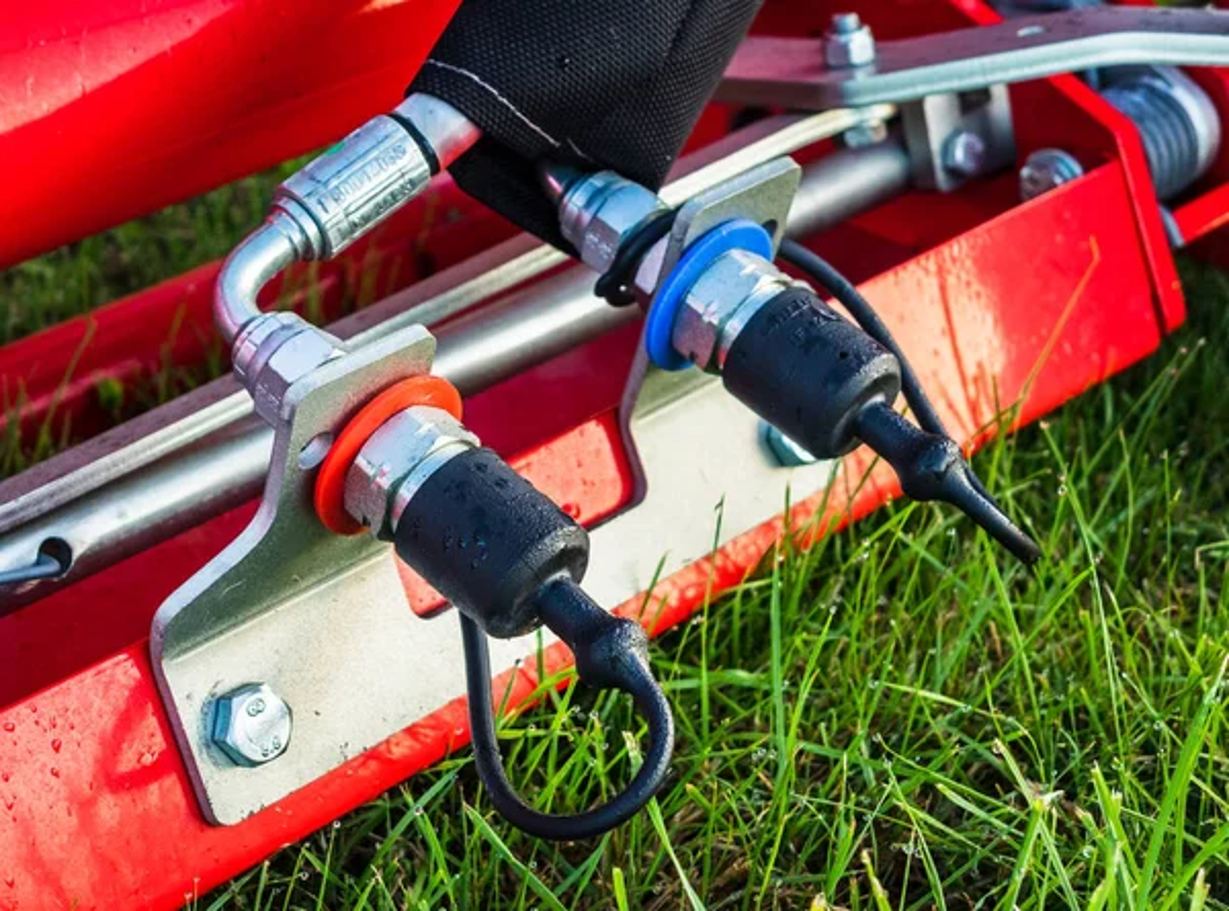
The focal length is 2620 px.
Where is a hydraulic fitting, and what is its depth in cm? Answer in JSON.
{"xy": [783, 344], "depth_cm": 68.7}
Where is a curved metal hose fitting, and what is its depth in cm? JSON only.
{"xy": [343, 199], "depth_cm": 70.4}
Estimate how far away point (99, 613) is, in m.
0.762
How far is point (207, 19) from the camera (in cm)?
75.0
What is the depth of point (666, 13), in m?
0.734
